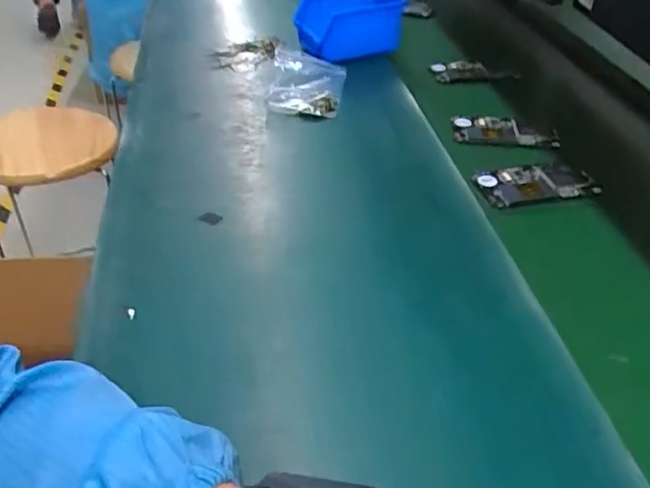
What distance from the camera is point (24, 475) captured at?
0.297m

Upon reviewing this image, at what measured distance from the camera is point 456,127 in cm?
73.9

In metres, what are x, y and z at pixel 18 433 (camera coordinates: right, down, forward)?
(-0.157, 0.097, 0.311)

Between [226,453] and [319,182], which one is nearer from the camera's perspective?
[226,453]

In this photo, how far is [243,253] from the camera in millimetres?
530

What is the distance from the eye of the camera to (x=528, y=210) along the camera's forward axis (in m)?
0.597

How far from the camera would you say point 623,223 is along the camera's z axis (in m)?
0.774

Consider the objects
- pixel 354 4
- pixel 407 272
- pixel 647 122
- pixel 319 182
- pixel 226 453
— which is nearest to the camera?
pixel 226 453

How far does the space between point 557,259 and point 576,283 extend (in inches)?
1.13

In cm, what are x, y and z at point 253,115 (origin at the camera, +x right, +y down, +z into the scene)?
(-8.5, -15.4, 73.1)

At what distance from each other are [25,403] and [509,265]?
0.338m

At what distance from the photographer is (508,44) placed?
1035mm

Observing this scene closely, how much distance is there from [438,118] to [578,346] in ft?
1.150

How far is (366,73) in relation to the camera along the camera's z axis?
84.6 cm

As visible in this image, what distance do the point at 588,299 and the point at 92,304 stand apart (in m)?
0.417

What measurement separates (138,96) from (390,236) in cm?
40.6

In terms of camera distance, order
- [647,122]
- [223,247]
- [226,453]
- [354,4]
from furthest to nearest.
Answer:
[354,4] → [647,122] → [223,247] → [226,453]

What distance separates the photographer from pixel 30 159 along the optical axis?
1163 millimetres

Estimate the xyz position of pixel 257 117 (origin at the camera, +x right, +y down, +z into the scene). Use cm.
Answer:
(-8.0, -15.0, 72.5)

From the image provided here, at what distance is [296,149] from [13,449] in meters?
0.441

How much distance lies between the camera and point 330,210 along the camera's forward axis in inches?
22.56

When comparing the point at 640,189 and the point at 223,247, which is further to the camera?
the point at 640,189

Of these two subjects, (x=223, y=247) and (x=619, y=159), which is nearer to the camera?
(x=223, y=247)
